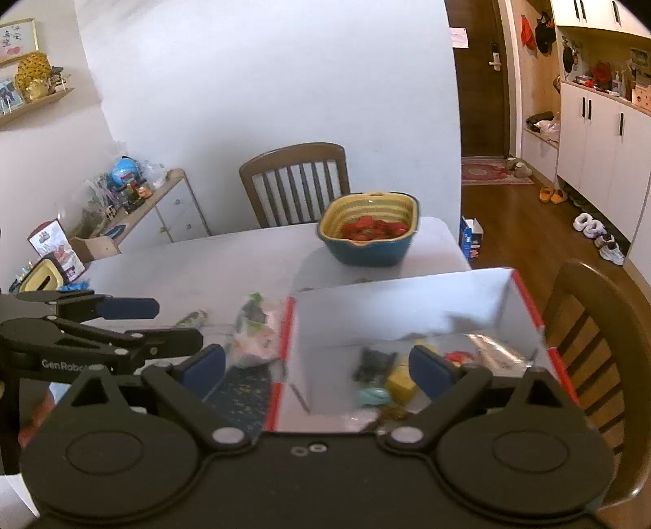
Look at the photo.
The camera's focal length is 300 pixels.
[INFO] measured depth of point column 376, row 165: 127 centimeters
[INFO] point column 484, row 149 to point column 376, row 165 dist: 206 centimeters
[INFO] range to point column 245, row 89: 108 centimeters
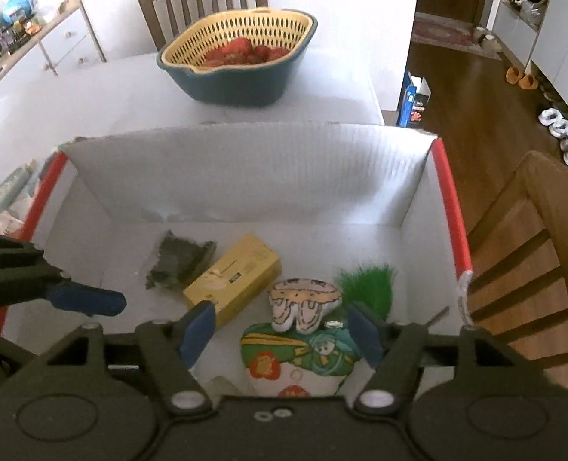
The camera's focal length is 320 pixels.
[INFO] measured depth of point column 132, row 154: 22 centimeters
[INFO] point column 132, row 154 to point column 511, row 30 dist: 284 centimeters
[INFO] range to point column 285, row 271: 26 centimeters
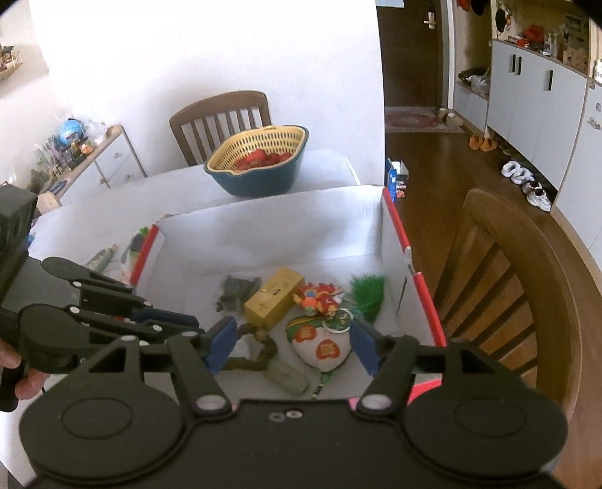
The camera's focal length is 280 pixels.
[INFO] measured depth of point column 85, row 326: 13 centimeters
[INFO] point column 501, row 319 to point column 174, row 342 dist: 51 centimeters
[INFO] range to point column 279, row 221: 33 centimeters
